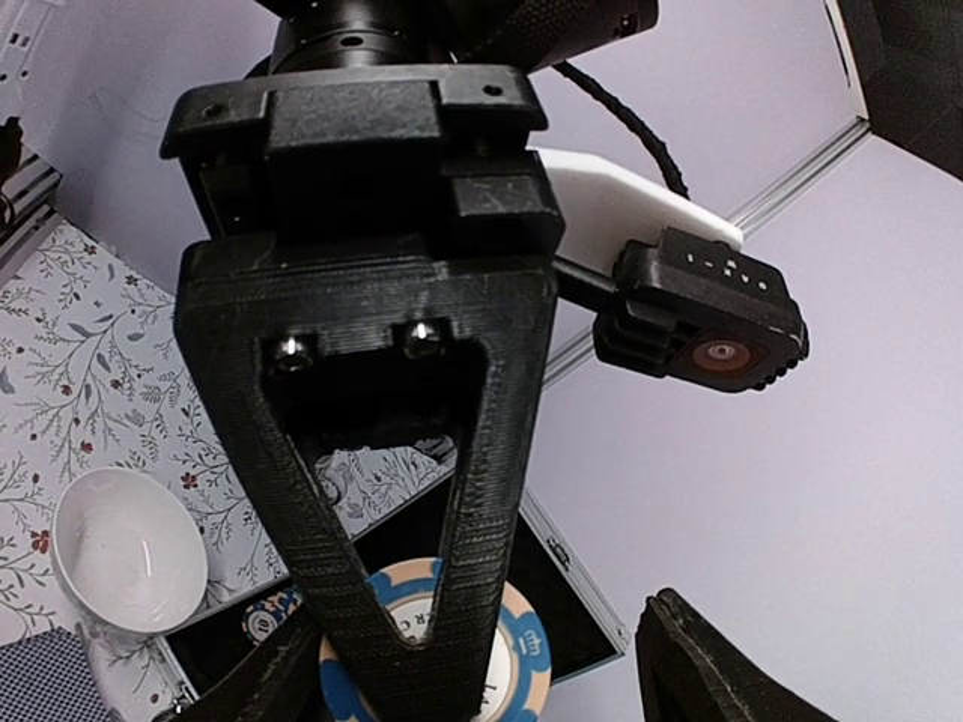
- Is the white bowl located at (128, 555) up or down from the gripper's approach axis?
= down
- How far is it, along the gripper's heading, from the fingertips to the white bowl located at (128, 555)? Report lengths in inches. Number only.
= 5.8
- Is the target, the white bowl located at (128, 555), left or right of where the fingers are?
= left
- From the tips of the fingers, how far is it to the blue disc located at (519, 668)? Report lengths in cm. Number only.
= 1.9
